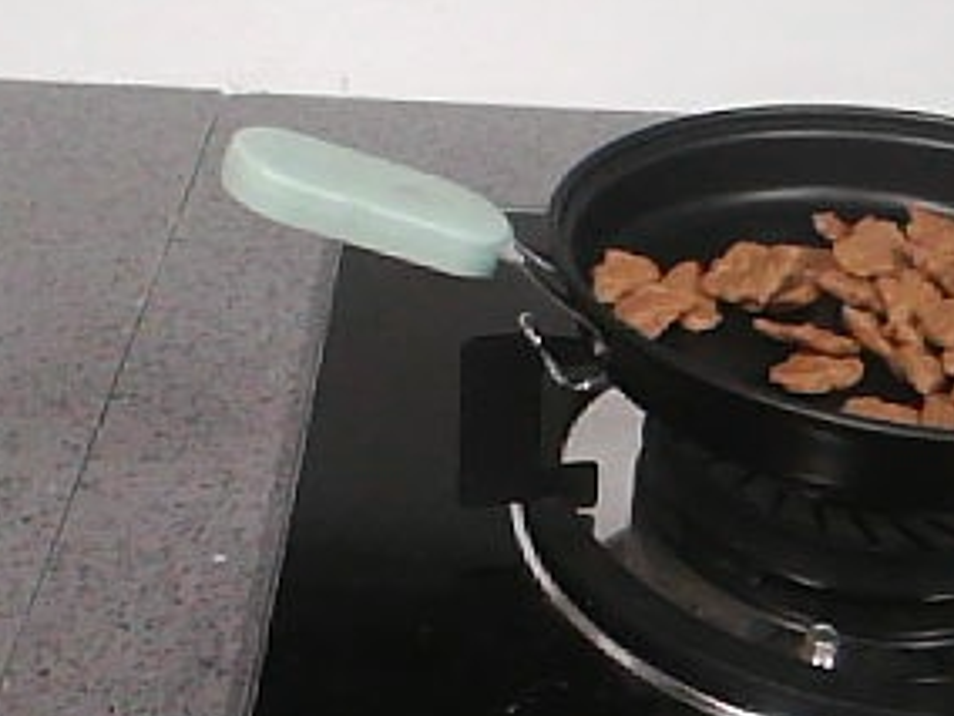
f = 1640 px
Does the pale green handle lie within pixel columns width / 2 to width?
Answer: no
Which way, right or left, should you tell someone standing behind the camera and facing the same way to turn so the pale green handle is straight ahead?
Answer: left
